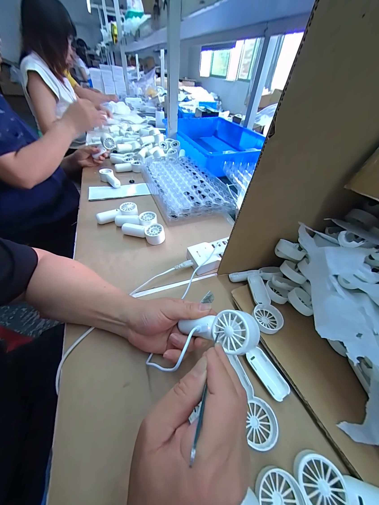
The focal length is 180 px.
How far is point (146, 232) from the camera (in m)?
0.441
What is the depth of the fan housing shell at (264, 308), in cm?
32.6
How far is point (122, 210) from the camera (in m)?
0.482
